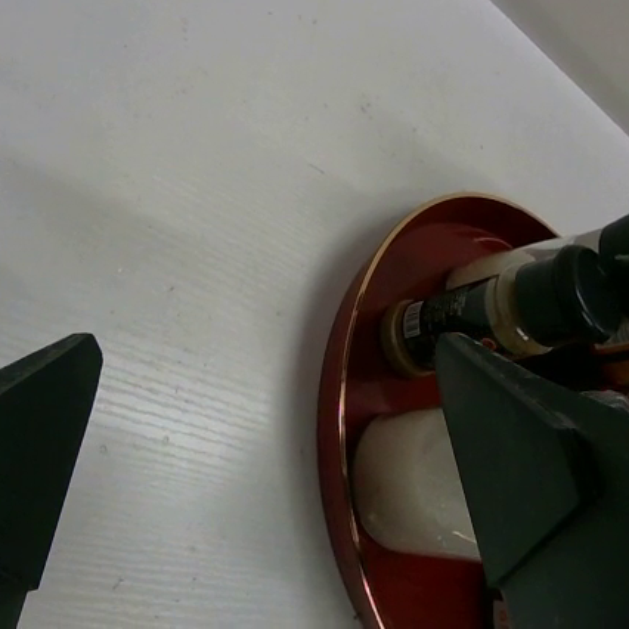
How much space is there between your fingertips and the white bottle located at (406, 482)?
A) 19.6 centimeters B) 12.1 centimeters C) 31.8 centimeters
B
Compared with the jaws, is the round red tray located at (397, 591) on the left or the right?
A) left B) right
B
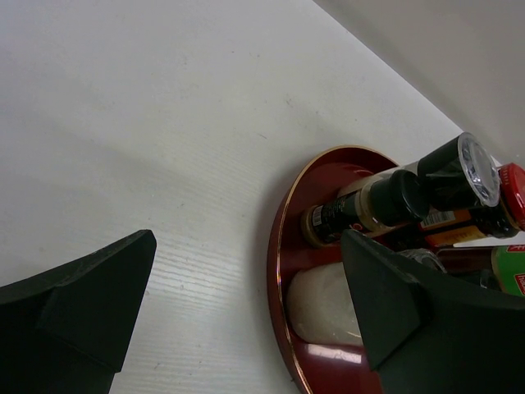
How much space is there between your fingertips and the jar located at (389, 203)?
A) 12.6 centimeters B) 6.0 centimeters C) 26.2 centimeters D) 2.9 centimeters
A
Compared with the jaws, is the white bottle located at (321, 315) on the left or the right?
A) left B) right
B
